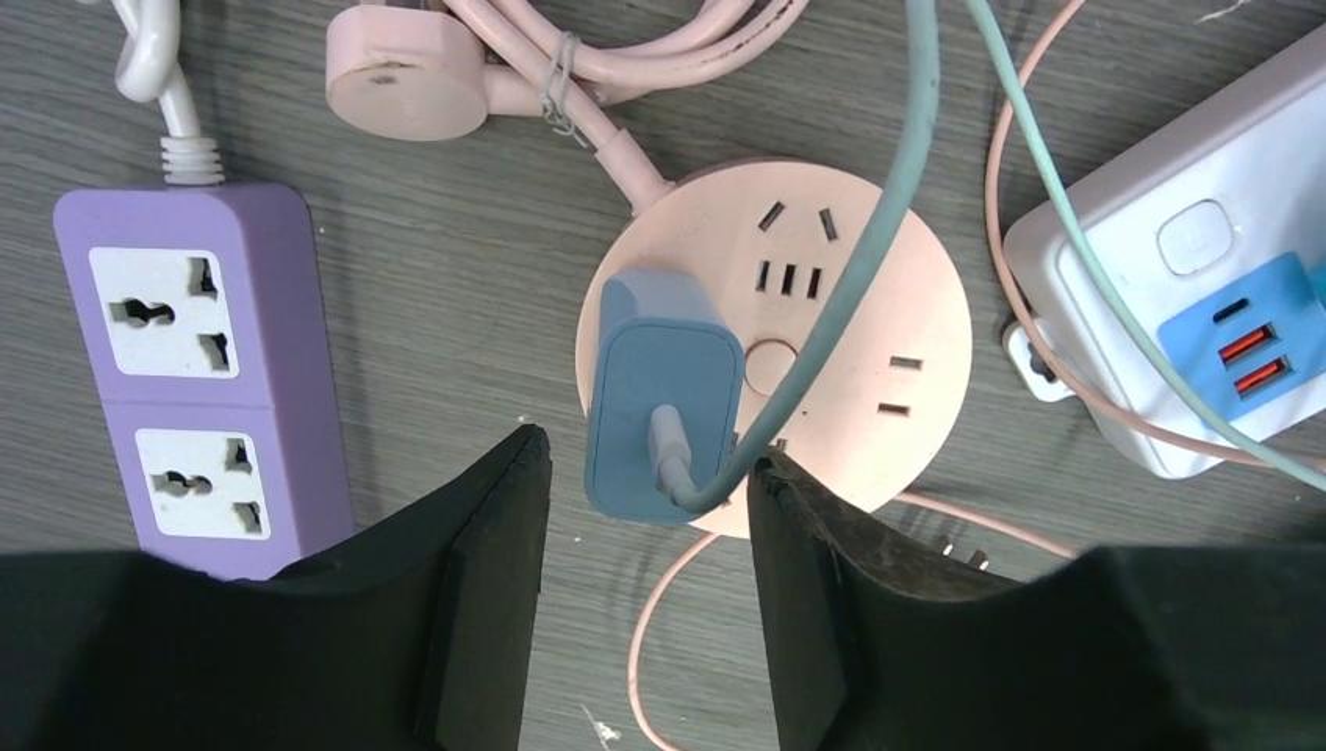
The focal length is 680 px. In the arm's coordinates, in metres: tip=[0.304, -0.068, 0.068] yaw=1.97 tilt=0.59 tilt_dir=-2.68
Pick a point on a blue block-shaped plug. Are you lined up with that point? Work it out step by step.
Blue block-shaped plug: pixel (662, 391)
Where the gripper would land: (648, 460)
Gap right in the image: about 0.004 m
Gap up in the image: about 0.022 m
Image right, in the arm's axes = (cos(yaw), sin(yaw)) = (cos(1.97), sin(1.97)) = (-0.389, 0.921)
Image up, in the arm's axes = (-sin(yaw), cos(yaw)) = (-0.921, -0.389)
Move = gap right * image right + gap up * image up = 0.004 * (-0.389, 0.921) + 0.022 * (-0.921, -0.389) = (-0.022, -0.005) m
Goal = tip + move = (0.304, -0.068) + (-0.022, -0.005) = (0.282, -0.073) m
Length of the move = sqrt((-0.022)^2 + (-0.005)^2) = 0.023 m
Lined up (within 0.02 m)? 0.023 >= 0.02, so no
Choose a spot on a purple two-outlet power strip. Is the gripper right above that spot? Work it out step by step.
Purple two-outlet power strip: pixel (189, 391)
Where the gripper would land: (648, 460)
Gap right in the image: about -0.125 m
Gap up in the image: about 0.006 m
Image right, in the arm's axes = (cos(yaw), sin(yaw)) = (cos(1.97), sin(1.97)) = (-0.389, 0.921)
Image up, in the arm's axes = (-sin(yaw), cos(yaw)) = (-0.921, -0.389)
Move = gap right * image right + gap up * image up = -0.125 * (-0.389, 0.921) + 0.006 * (-0.921, -0.389) = (0.043, -0.117) m
Goal = tip + move = (0.304, -0.068) + (0.043, -0.117) = (0.347, -0.185) m
Length of the move = sqrt(0.043^2 + (-0.117)^2) = 0.125 m
Lined up (within 0.02 m)? 0.125 >= 0.02, so no
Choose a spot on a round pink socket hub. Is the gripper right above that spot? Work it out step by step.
Round pink socket hub: pixel (852, 376)
Where the gripper would land: (648, 460)
Gap right in the image: about 0.051 m
Gap up in the image: about 0.012 m
Image right, in the arm's axes = (cos(yaw), sin(yaw)) = (cos(1.97), sin(1.97)) = (-0.389, 0.921)
Image up, in the arm's axes = (-sin(yaw), cos(yaw)) = (-0.921, -0.389)
Move = gap right * image right + gap up * image up = 0.051 * (-0.389, 0.921) + 0.012 * (-0.921, -0.389) = (-0.031, 0.042) m
Goal = tip + move = (0.304, -0.068) + (-0.031, 0.042) = (0.273, -0.026) m
Length of the move = sqrt((-0.031)^2 + 0.042^2) = 0.052 m
Lined up (within 0.02 m)? 0.052 >= 0.02, so no
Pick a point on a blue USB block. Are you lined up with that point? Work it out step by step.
Blue USB block: pixel (1243, 321)
Where the gripper would land: (648, 460)
Gap right in the image: about 0.142 m
Gap up in the image: about 0.028 m
Image right, in the arm's axes = (cos(yaw), sin(yaw)) = (cos(1.97), sin(1.97)) = (-0.389, 0.921)
Image up, in the arm's axes = (-sin(yaw), cos(yaw)) = (-0.921, -0.389)
Move = gap right * image right + gap up * image up = 0.142 * (-0.389, 0.921) + 0.028 * (-0.921, -0.389) = (-0.081, 0.120) m
Goal = tip + move = (0.304, -0.068) + (-0.081, 0.120) = (0.223, 0.052) m
Length of the move = sqrt((-0.081)^2 + 0.120^2) = 0.145 m
Lined up (within 0.02 m)? 0.145 >= 0.02, so no
